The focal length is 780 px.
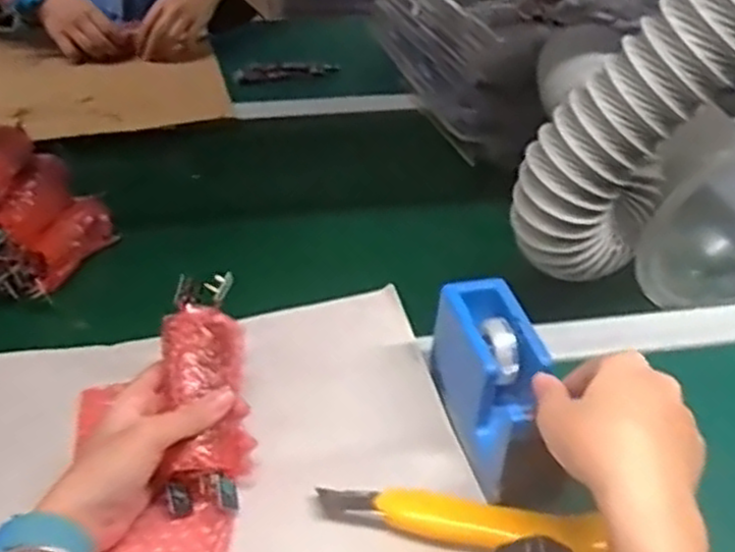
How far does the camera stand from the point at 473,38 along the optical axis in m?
0.825

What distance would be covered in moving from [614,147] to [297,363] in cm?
26.3

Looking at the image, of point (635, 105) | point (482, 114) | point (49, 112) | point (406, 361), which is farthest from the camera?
point (49, 112)

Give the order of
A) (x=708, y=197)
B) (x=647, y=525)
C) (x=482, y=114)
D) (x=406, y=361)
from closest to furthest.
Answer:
(x=647, y=525), (x=406, y=361), (x=708, y=197), (x=482, y=114)

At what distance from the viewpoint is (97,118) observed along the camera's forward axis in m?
0.883

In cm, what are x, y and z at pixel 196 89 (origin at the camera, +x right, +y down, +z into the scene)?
(-20.9, -22.9, 95.6)

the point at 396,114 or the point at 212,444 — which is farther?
the point at 396,114

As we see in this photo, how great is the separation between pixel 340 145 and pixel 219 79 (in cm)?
21.3

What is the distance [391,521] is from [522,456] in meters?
0.089

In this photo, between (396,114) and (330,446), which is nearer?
(330,446)

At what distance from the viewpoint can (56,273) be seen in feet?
2.068

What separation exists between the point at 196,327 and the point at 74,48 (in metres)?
0.697

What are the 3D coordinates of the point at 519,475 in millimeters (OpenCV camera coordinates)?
(92, 120, 469)

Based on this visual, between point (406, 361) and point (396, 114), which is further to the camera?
point (396, 114)

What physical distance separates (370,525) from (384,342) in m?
0.158

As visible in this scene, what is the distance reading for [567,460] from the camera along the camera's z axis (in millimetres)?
355

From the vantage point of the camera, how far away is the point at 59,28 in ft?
3.427

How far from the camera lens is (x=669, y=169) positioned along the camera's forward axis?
604 mm

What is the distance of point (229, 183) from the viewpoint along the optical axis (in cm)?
79.6

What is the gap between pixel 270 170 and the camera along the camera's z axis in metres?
0.825

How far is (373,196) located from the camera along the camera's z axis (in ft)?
2.776

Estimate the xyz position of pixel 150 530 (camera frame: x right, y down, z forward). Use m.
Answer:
(-0.126, 0.147, 0.451)

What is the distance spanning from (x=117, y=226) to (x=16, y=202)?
11.6 cm
